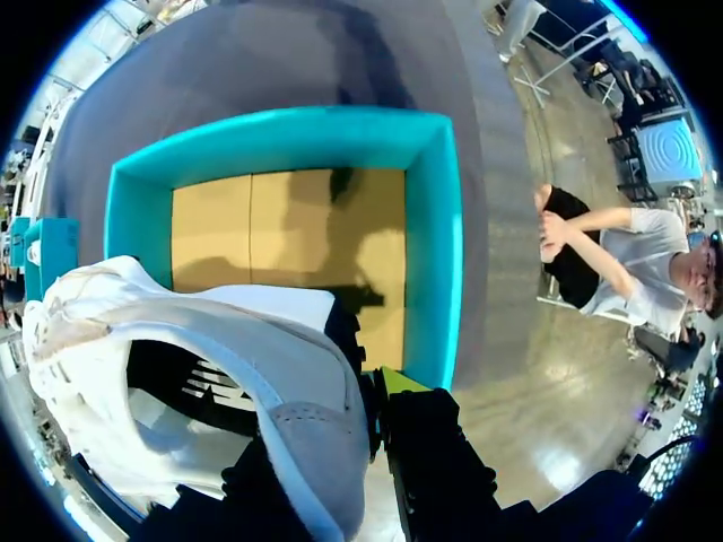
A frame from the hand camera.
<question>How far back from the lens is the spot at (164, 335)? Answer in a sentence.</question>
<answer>Measured from the camera, the spot at (164, 335) is 70 millimetres away.</answer>
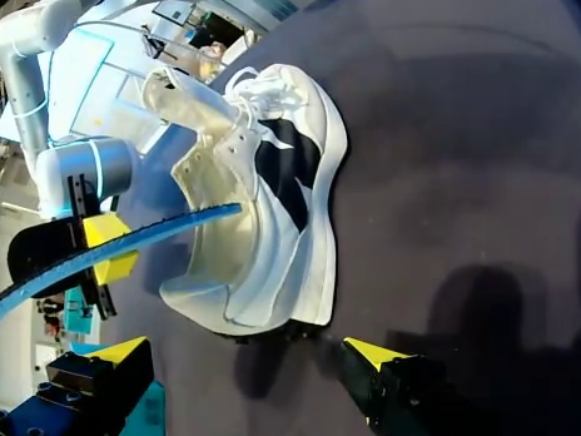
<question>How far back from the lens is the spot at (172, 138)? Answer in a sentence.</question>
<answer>Measured from the camera, the spot at (172, 138) is 623 millimetres away.</answer>
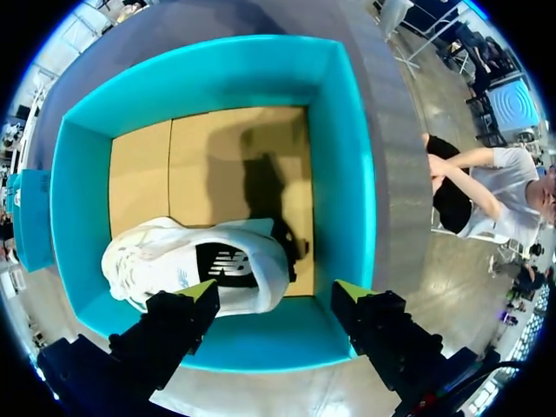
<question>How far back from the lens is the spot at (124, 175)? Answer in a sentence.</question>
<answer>Measured from the camera, the spot at (124, 175) is 228 millimetres away.</answer>
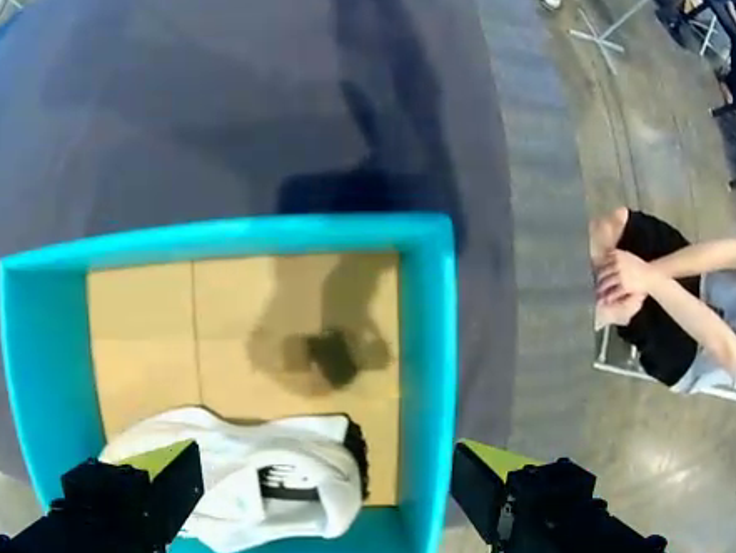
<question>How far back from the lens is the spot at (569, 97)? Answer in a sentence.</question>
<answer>Measured from the camera, the spot at (569, 97) is 1271 millimetres away.</answer>
